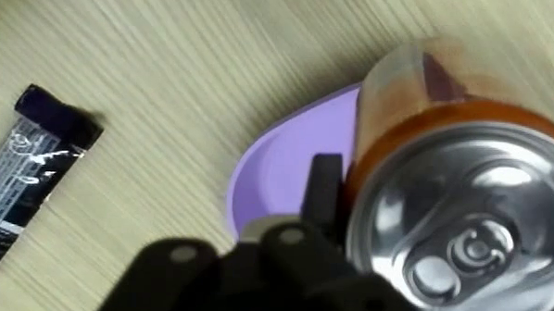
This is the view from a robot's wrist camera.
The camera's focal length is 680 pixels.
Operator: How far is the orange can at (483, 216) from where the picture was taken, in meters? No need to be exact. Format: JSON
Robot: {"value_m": 0.14}
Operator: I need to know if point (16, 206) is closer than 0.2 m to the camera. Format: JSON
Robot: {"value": false}
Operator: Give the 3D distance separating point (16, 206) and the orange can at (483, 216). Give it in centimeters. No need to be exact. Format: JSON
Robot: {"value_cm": 32}
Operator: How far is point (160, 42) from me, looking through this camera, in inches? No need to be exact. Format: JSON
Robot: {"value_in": 14}
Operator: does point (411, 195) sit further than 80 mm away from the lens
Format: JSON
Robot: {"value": true}
